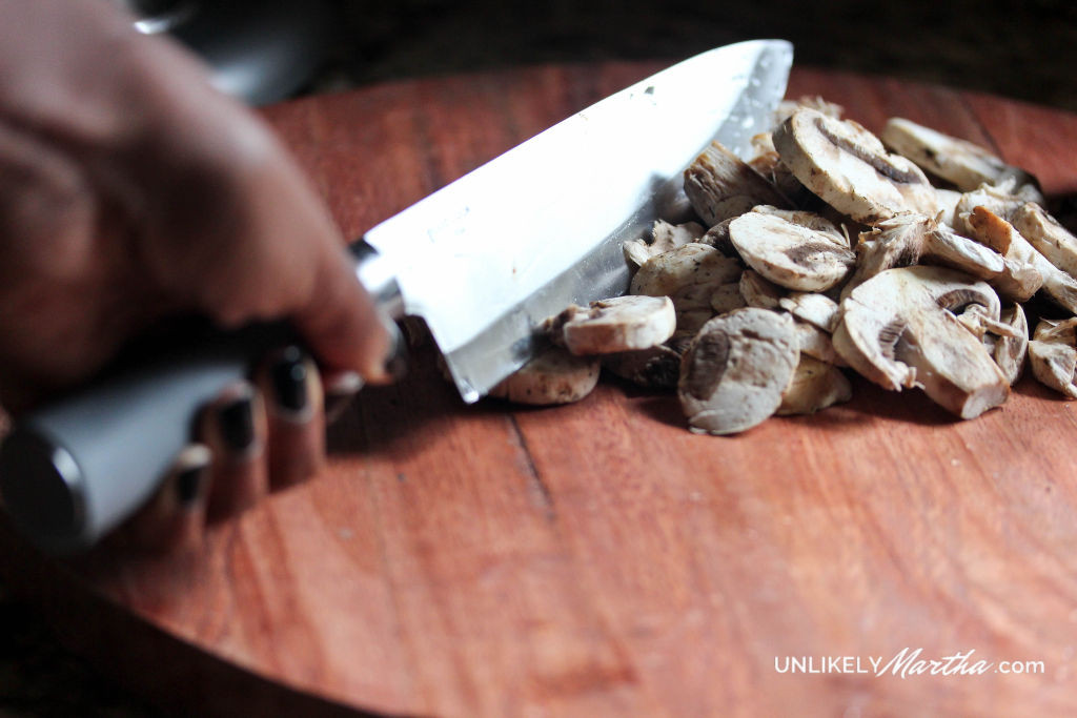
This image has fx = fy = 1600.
[request] Can you see whether point column 306, row 582 or the stainless steel blade at column 567, row 208 is farther from the camera? Answer in a sentence.
[reply] It would be the stainless steel blade at column 567, row 208.
[request] Distance of the mushroom slice at column 922, row 337 from the lens? Tell me briefly.
[reply] 425 millimeters from the camera.
[request] depth of point column 456, row 617
Tell me briefly.
[reply] 357 millimeters from the camera.
